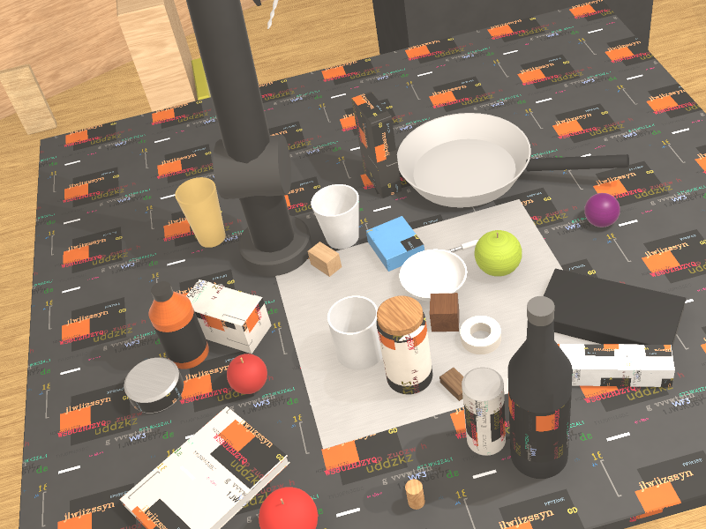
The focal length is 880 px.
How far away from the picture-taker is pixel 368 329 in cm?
127.8

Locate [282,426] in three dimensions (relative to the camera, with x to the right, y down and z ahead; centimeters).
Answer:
(-10.2, 23.5, 128.2)

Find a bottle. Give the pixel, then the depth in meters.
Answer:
(539, 397), 1.036 meters

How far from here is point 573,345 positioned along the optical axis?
4.128 ft

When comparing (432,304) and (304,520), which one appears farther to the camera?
(432,304)

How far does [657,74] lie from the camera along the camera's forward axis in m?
1.742

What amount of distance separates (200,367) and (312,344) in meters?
0.179

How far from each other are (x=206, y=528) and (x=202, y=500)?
0.044 m

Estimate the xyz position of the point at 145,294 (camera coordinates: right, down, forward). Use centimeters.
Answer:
(-35.6, 5.1, 151.5)

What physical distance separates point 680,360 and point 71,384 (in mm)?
924

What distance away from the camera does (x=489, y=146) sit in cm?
165.3

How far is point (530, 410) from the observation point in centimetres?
105.9

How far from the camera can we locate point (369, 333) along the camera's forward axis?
128.5cm

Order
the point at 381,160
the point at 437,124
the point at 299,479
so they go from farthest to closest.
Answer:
the point at 437,124 → the point at 381,160 → the point at 299,479

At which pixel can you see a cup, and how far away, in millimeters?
(202, 212), 1505 millimeters

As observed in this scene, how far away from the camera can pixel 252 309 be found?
1.358m

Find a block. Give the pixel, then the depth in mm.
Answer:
[325, 258], 1464 mm

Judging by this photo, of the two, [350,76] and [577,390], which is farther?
[350,76]

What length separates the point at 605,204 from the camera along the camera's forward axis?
143.1 centimetres

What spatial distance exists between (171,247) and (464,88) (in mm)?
678

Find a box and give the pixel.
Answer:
(229, 316)
